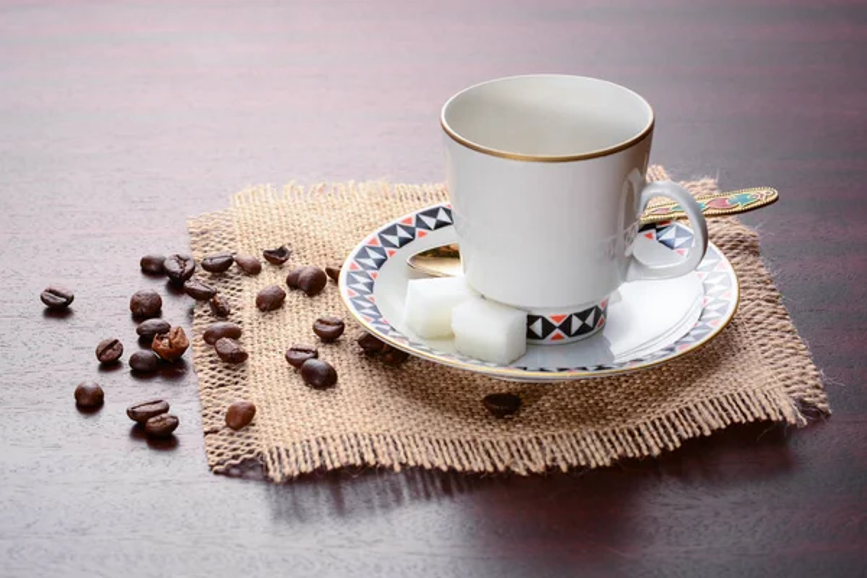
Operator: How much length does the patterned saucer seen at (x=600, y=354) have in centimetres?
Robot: 12.5 centimetres
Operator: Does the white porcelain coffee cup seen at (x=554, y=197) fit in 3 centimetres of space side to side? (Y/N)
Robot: N
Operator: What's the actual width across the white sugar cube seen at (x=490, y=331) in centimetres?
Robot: 1.8 centimetres
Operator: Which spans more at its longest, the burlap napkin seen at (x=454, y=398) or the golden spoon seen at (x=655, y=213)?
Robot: the burlap napkin
